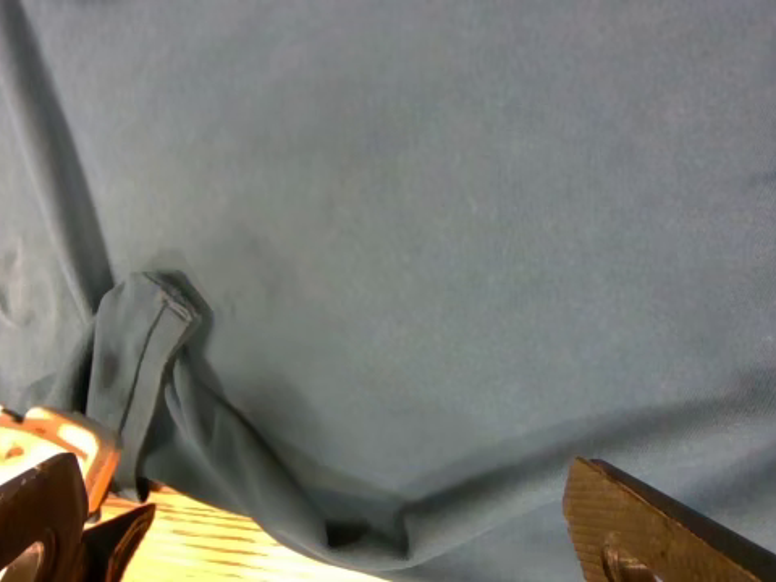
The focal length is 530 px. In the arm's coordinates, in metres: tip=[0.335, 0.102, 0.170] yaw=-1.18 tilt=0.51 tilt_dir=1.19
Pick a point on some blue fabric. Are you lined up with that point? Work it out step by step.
Blue fabric: pixel (493, 204)
Going straight down, the gripper lands at: (471, 333)
Offset right in the image ≈ 0.009 m
Offset up in the image ≈ 0.063 m
Image right, in the arm's axes = (cos(yaw), sin(yaw)) = (cos(-1.18), sin(-1.18)) = (0.381, -0.925)
Image up, in the arm's axes = (-sin(yaw), cos(yaw)) = (0.925, 0.381)
Move = offset right × image right + offset up × image up = 0.009 × (0.381, -0.925) + 0.063 × (0.925, 0.381) = (0.062, 0.016) m
Target = tip + move = (0.335, 0.102) + (0.062, 0.016) = (0.397, 0.118) m
Length of the move = √(0.062² + 0.016²) = 0.064 m
Lined up (within 0.02 m)? 0.064 ≥ 0.02, so no
